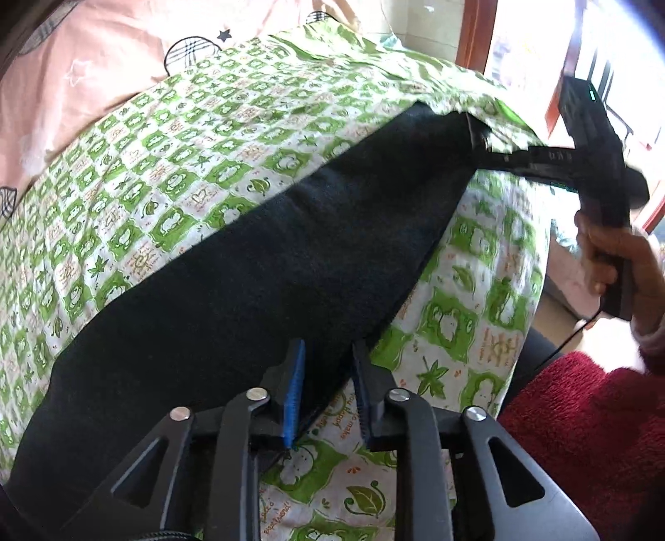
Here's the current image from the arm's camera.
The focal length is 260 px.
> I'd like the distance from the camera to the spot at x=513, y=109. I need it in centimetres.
29.7
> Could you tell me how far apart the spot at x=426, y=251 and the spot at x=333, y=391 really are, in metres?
0.112
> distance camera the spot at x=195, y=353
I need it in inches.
4.9
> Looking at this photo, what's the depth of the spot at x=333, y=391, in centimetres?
13.0
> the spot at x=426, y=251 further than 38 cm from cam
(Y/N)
N
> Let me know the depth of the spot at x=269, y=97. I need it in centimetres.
32.7
